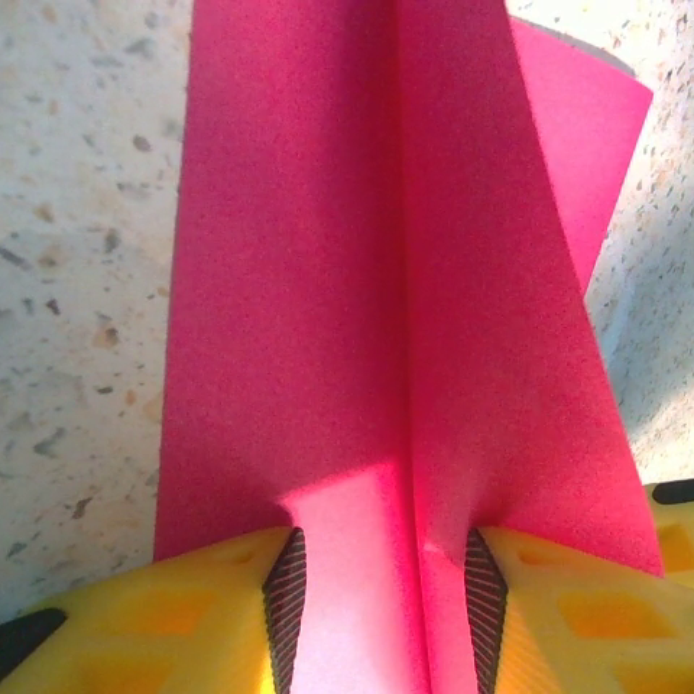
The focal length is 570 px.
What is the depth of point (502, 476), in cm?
8.8
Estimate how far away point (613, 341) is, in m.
0.158
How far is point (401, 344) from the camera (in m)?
0.091
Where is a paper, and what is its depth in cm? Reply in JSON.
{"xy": [383, 360], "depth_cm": 8.9}
